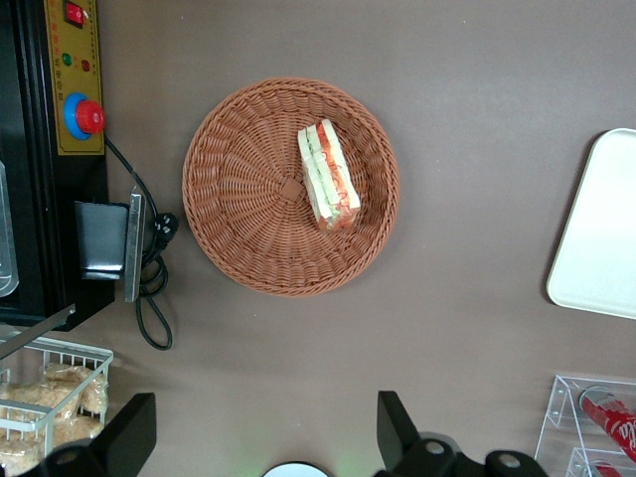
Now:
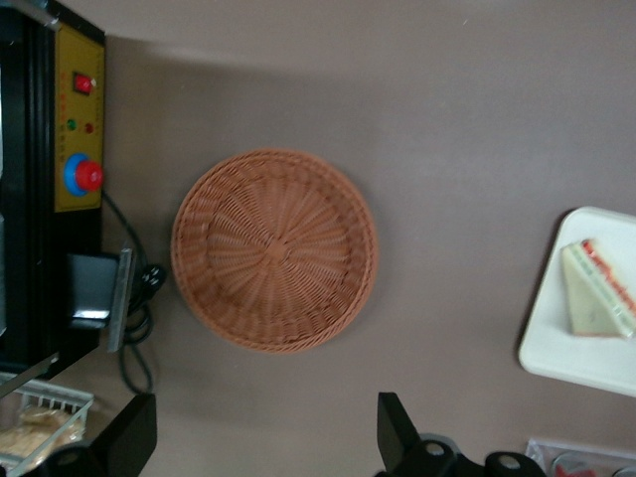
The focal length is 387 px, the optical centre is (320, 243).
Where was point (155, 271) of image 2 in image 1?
[167, 219]
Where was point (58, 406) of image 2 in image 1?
[79, 363]
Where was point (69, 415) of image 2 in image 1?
[91, 371]
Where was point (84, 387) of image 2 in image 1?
[104, 342]
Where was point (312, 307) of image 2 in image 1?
[332, 248]
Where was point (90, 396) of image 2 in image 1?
[110, 351]
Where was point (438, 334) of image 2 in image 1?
[463, 271]
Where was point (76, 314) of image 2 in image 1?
[89, 266]
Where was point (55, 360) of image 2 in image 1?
[72, 311]
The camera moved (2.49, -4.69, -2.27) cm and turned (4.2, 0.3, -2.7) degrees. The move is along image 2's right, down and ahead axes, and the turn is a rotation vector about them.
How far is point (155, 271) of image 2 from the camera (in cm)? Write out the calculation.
In image 1: (167, 219)
Lens distortion: small
With the camera's turn undone = (167, 219) rotated by (-4.2, -0.3, 2.7) degrees = (166, 240)
Disparity in y = 240 - 271 = -31 px
Pixels from centre = 240 - 243 = -3 px
Depth = (focal length · move down - pixels from centre · move ahead) / disparity = (387 · (-4.69) - (-3) · (-2.27)) / (-31) = (-1815.03 - 6.81) / (-31) = -1821.84 / (-31) = 58.8 cm
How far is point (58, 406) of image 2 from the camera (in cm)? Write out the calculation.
In image 1: (79, 363)
Lens distortion: small
With the camera's turn undone = (79, 363) rotated by (-4.2, -0.3, 2.7) degrees = (64, 383)
Disparity in y = 383 - 406 = -23 px
Pixels from centre = 383 - 243 = 140 px
Depth = (focal length · move down - pixels from centre · move ahead) / disparity = (387 · (-4.69) - 140 · (-2.27)) / (-23) = (-1815.03 - (-317.8)) / (-23) = -1497.23 / (-23) = 65.1 cm
